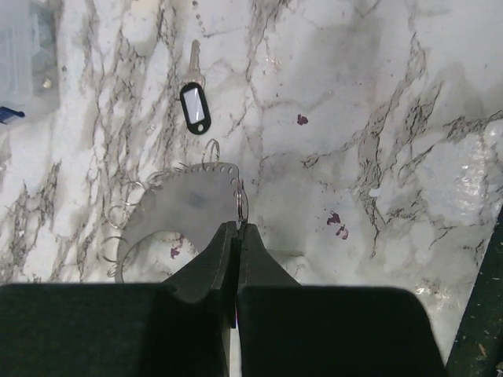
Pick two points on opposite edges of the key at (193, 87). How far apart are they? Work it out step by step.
Physical size ≈ 2.0 cm
Endpoints: (181, 89), (203, 86)
Size in pixels = √((203 - 181)² + (89 - 86)²) = 22 px
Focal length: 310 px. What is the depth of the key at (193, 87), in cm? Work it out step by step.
Distance = focal length × physical size / size in pixels = 310 × 2.0 / 22 = 28.2 cm
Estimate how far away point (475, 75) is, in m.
0.20
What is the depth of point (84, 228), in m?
0.30
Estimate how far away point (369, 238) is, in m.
0.21
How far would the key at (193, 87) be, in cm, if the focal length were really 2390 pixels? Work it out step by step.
Distance = focal length × physical size / size in pixels = 2390 × 2.0 / 22 = 217.3 cm
